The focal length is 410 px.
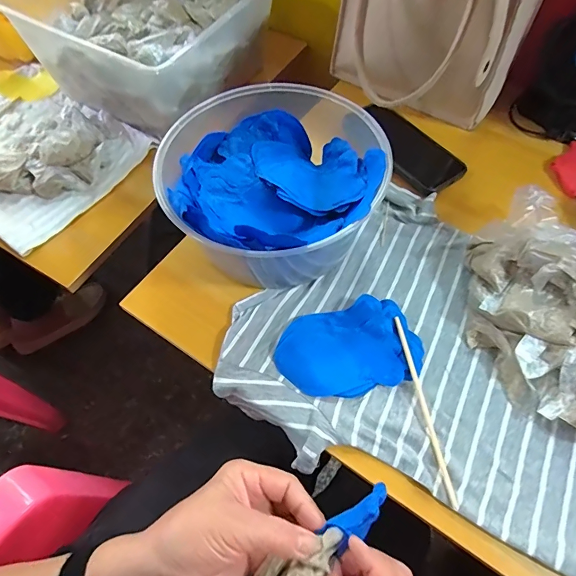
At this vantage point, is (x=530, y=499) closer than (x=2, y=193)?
Yes

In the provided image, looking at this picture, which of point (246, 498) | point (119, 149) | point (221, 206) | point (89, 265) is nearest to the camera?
point (246, 498)

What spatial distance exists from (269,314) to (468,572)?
0.65 meters

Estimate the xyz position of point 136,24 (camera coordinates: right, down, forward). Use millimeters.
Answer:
(-224, -388, 605)

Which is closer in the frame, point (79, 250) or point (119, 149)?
point (79, 250)

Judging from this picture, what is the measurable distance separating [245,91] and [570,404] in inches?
17.60

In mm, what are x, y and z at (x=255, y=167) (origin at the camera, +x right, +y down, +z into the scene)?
(-36, -135, 459)

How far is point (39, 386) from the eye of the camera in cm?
93.4

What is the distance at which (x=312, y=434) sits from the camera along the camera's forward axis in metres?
0.36

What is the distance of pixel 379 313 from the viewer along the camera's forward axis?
40.5 centimetres

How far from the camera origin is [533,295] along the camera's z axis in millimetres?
394

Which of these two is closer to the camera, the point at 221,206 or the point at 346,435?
the point at 346,435

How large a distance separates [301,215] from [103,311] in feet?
2.50

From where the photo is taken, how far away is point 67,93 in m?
0.68

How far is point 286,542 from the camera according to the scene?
0.888ft

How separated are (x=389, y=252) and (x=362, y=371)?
5.82 inches

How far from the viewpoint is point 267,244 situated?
36.0cm

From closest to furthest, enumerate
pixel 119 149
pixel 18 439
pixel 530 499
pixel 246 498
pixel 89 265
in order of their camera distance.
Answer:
pixel 246 498 → pixel 530 499 → pixel 89 265 → pixel 119 149 → pixel 18 439

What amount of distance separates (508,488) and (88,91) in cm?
73.8

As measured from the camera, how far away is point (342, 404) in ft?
1.24

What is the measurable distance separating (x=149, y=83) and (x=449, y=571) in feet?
3.02

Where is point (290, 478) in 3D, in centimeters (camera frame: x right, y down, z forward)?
(0.2, 14.6, 31.4)

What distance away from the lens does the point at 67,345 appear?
3.246 ft
